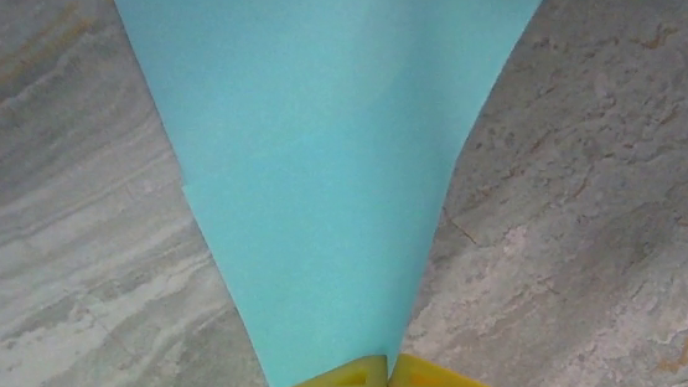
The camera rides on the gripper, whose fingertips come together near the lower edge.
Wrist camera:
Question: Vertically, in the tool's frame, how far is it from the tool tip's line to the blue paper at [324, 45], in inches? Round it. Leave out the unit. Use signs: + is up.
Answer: +2

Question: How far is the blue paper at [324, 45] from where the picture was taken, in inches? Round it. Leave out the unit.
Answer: 4

